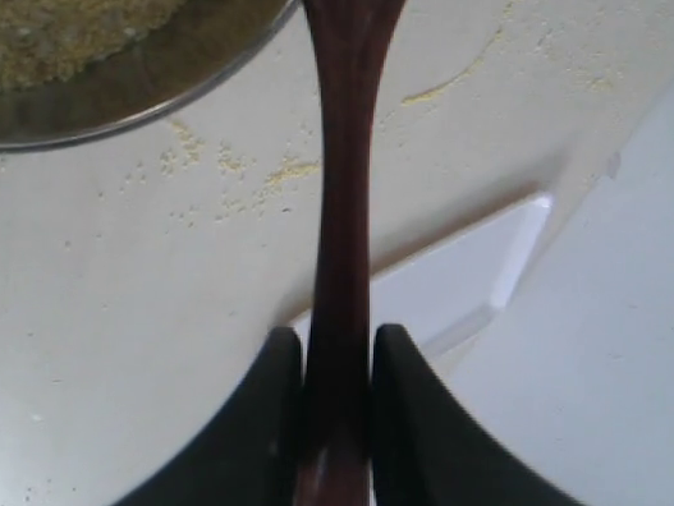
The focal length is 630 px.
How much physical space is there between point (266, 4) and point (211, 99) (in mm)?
94

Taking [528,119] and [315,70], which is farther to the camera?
[528,119]

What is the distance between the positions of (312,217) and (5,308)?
15.0 centimetres

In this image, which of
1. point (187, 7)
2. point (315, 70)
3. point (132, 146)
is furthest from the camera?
point (315, 70)

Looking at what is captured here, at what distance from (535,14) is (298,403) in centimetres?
28.8

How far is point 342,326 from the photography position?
0.11 meters

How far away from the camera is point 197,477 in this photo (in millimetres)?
72

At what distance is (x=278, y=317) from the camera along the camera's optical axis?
392mm

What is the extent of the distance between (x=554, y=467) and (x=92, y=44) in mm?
603

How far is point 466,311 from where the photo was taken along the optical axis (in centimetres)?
58.7

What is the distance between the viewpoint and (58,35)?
14.0 cm

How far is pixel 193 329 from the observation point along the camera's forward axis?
0.35 metres

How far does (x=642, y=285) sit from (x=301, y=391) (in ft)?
1.67

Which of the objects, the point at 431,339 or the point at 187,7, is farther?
the point at 431,339

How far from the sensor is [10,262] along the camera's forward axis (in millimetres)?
241

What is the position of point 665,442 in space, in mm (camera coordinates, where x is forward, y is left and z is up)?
(543, -273, -157)

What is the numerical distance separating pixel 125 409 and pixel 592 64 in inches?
13.94

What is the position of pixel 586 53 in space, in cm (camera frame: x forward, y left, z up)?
(38.7, -15.5, 12.4)

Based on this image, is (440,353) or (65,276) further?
(440,353)

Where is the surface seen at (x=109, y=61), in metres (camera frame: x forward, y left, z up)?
(0.151, 0.055, 0.047)

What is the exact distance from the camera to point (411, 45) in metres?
0.29

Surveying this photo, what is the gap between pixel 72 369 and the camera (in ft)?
1.02

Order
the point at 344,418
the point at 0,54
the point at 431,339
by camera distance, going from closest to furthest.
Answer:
the point at 344,418, the point at 0,54, the point at 431,339
